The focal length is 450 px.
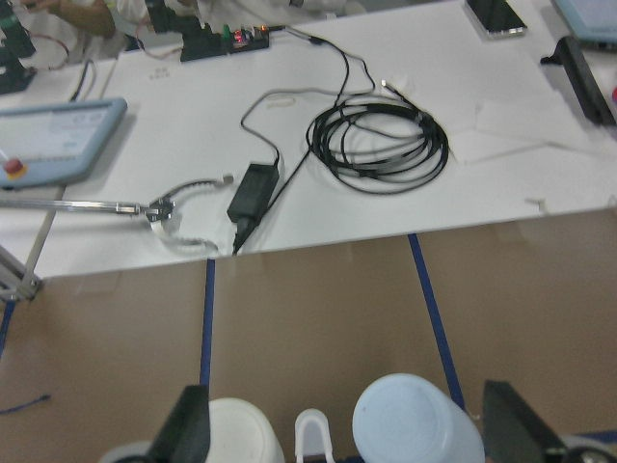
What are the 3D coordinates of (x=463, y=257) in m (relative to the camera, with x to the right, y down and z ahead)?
(0.165, 0.028, 0.486)

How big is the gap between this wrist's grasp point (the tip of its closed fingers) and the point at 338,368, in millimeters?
281

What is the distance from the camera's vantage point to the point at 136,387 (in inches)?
17.59

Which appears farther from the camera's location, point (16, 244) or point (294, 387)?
point (16, 244)

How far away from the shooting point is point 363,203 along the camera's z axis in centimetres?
65.1

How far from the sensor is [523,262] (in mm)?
472

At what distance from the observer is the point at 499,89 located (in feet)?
2.50

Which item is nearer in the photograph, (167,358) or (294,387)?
(294,387)

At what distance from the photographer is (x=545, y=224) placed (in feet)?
1.63

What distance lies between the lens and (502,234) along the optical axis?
1.628 ft

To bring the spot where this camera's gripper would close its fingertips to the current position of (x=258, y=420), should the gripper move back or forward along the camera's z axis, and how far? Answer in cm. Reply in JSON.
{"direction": "forward", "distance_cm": 10.7}

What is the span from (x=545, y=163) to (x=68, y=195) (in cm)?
75.1

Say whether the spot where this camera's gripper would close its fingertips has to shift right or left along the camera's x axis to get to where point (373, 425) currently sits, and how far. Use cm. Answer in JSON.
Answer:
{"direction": "right", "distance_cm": 2.4}

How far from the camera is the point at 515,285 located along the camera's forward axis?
0.46m

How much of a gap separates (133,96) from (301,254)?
60.9 cm

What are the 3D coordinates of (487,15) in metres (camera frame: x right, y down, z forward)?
(0.356, -0.434, 0.899)

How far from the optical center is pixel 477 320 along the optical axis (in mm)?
440

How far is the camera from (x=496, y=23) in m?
0.88

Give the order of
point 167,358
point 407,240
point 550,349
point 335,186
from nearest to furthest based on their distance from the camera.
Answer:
point 550,349
point 167,358
point 407,240
point 335,186

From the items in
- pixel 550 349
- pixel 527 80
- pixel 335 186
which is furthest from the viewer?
pixel 527 80

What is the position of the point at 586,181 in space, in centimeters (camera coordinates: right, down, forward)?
(38.1, -6.9, 61.7)

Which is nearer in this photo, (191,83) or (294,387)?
(294,387)

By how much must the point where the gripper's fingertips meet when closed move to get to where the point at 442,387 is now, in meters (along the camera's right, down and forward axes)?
(0.108, 0.084, 0.247)

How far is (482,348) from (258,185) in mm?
381

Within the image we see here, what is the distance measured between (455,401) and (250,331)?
8.23 inches

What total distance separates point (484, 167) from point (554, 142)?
0.383 ft

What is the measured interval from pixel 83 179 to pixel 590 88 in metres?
0.84
